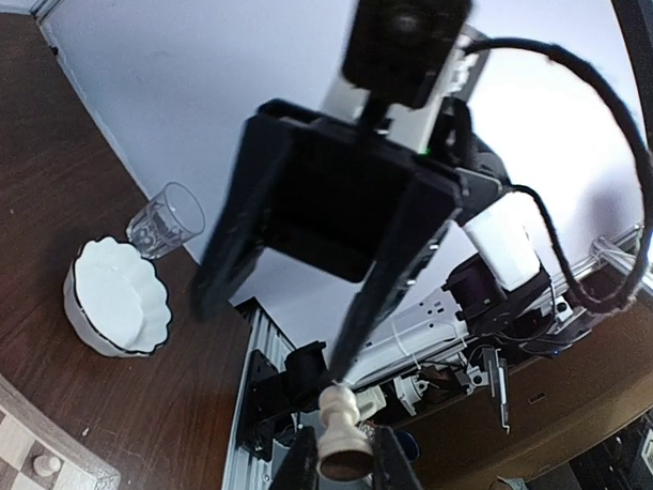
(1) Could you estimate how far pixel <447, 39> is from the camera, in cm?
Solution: 9.4
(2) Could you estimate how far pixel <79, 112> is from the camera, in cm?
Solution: 44.5
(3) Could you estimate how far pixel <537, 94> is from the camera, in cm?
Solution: 53.1
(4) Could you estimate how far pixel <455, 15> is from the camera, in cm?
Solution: 8.7
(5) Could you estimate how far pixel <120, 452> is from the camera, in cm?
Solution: 27.0
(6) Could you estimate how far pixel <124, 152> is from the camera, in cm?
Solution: 53.9
